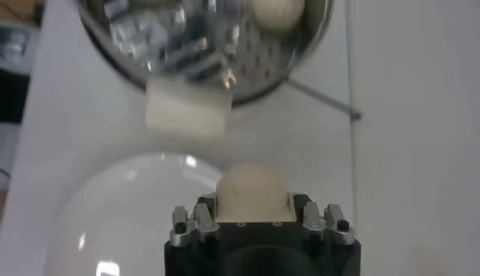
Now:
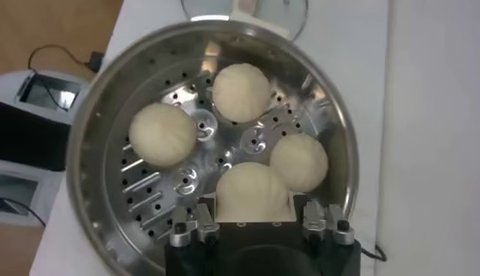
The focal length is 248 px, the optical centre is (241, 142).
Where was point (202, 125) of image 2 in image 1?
out of view
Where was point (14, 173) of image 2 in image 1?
out of view
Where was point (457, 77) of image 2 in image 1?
out of view
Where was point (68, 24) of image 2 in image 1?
out of view
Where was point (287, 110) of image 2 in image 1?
out of view
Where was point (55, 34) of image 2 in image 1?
out of view
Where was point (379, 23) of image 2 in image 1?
out of view
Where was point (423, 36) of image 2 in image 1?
out of view
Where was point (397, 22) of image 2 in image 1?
out of view
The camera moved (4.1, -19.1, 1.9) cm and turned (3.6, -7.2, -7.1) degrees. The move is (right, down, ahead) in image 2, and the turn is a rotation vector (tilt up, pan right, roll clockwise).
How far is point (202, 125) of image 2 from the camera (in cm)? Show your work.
Match in image 1: out of view, so can't triangulate
Depth by eye: about 32.6 cm
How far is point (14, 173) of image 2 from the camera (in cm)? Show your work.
Match in image 1: out of view, so can't triangulate
Depth by eye: about 84.3 cm
